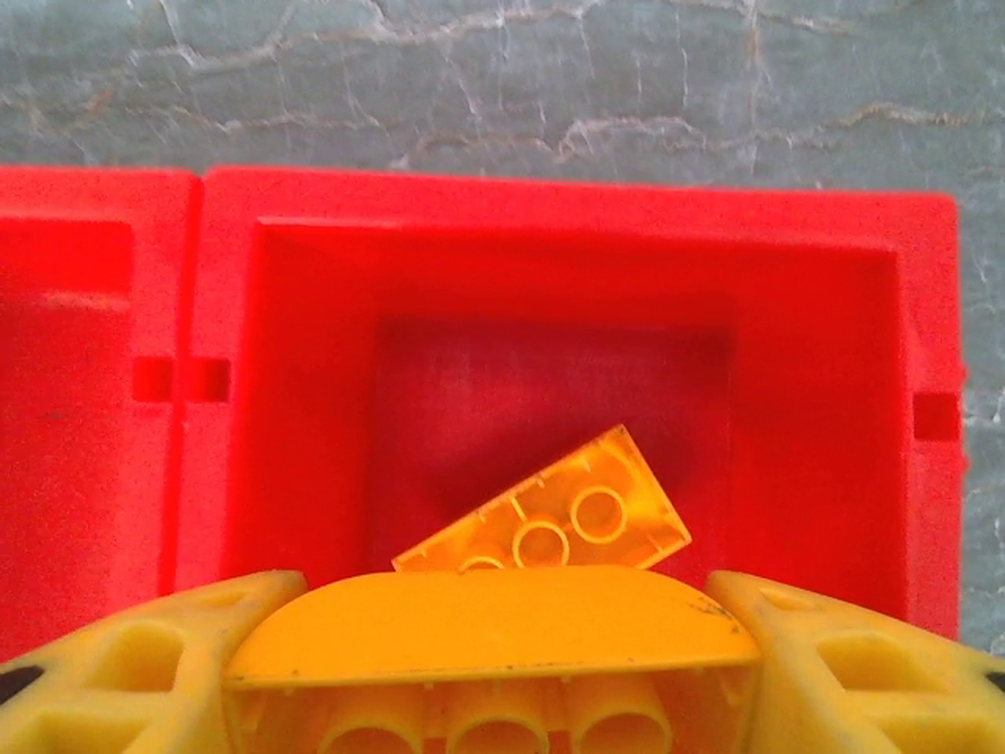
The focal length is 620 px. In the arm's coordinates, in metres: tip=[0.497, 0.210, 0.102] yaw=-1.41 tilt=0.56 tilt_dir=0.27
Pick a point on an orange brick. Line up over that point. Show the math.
Orange brick: pixel (495, 627)
Where the gripper would land: (511, 602)
Offset right in the picture ≈ -0.001 m
Offset up in the picture ≈ 0.003 m
Picture right, in the arm's axes = (cos(yaw), sin(yaw)) = (cos(-1.41), sin(-1.41)) = (0.160, -0.987)
Picture up, in the arm's axes = (-sin(yaw), cos(yaw)) = (0.987, 0.160)
Move = offset right × picture right + offset up × picture up = -0.001 × (0.160, -0.987) + 0.003 × (0.987, 0.160) = (0.003, 0.001) m
New position = tip + move = (0.497, 0.210) + (0.003, 0.001) = (0.500, 0.211) m
Length of the move = √(0.003² + 0.001²) = 0.003 m
Lined up before the move (within 0.02 m)? 0.003 < 0.02, so yes
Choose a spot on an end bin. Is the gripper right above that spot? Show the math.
End bin: pixel (817, 316)
Where the gripper would land: (511, 602)
Offset right in the picture ≈ 0.055 m
Offset up in the picture ≈ 0.048 m
Picture right, in the arm's axes = (cos(yaw), sin(yaw)) = (cos(-1.41), sin(-1.41)) = (0.160, -0.987)
Picture up, in the arm's axes = (-sin(yaw), cos(yaw)) = (0.987, 0.160)
Move = offset right × picture right + offset up × picture up = 0.055 × (0.160, -0.987) + 0.048 × (0.987, 0.160) = (0.056, -0.047) m
New position = tip + move = (0.497, 0.210) + (0.056, -0.047) = (0.553, 0.163) m
Length of the move = √(0.056² + (-0.047)²) = 0.073 m
Lined up (within 0.02 m)? 0.073 ≥ 0.02, so no
